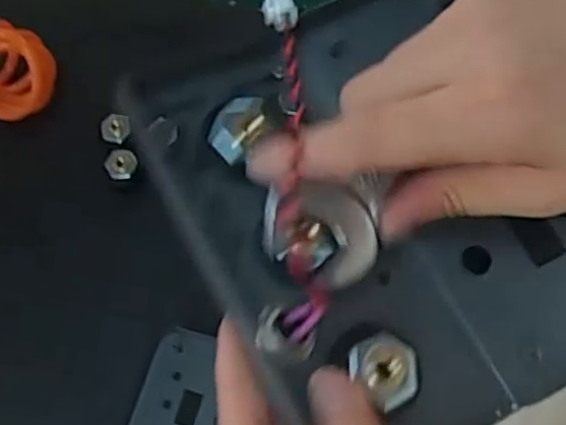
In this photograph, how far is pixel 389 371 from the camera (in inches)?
8.84

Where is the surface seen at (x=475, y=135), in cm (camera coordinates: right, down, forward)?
(5.4, -2.2, 20.2)

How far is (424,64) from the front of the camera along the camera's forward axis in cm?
21.7

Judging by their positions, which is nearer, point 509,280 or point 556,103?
point 556,103

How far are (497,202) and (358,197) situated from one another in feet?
0.143

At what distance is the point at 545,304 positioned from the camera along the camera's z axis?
250 millimetres

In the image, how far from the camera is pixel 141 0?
24.81 inches

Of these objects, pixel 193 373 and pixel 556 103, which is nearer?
pixel 556 103

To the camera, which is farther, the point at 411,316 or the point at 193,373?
the point at 193,373

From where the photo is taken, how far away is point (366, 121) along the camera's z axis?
0.718 ft

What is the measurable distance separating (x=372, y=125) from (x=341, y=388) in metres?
0.081

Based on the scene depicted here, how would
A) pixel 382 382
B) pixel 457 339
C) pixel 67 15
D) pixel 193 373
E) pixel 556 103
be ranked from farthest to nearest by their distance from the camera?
pixel 67 15 > pixel 193 373 > pixel 457 339 > pixel 382 382 > pixel 556 103

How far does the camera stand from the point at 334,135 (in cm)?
22.3

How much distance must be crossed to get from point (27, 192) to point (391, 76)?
0.427 metres

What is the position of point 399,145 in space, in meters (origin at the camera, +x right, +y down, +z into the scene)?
(0.035, -0.020, 0.212)

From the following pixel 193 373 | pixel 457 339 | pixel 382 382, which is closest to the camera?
pixel 382 382

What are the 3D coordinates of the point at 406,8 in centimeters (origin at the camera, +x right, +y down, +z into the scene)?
(4.7, -7.8, 27.2)

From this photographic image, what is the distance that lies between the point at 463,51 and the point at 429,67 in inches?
0.46

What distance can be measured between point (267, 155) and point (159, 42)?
0.448m

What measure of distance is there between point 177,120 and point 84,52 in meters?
0.441

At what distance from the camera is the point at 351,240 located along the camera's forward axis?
23.2cm

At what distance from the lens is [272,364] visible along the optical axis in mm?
224

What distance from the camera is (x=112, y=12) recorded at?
2.085 feet
